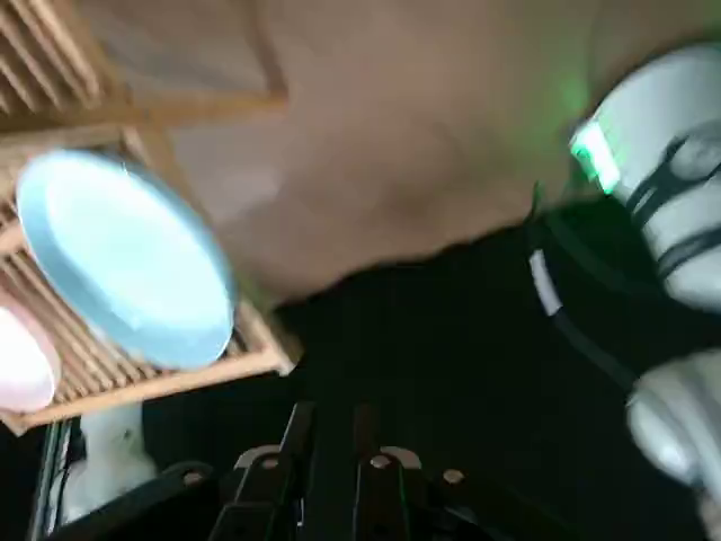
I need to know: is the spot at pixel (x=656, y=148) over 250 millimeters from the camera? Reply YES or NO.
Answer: YES
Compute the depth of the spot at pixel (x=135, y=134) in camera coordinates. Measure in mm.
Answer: 289 millimeters
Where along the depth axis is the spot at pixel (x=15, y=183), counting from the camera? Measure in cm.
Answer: 30.8 centimeters
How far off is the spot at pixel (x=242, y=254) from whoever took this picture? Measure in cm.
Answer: 70.6 centimeters
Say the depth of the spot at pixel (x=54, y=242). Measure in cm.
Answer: 34.5 centimeters
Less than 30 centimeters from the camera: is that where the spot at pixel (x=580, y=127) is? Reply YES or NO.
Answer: NO
